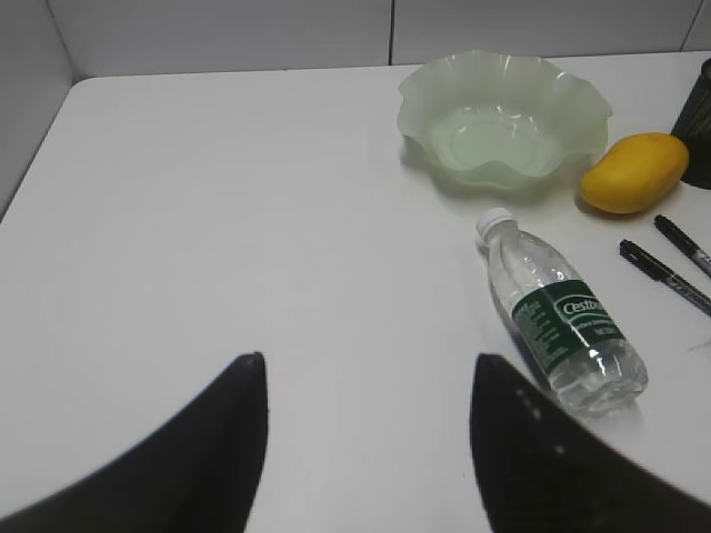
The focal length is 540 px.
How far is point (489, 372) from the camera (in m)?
0.106
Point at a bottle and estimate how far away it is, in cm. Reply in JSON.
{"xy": [558, 314], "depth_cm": 37.2}
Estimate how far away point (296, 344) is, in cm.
41.2
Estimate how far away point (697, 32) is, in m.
0.717
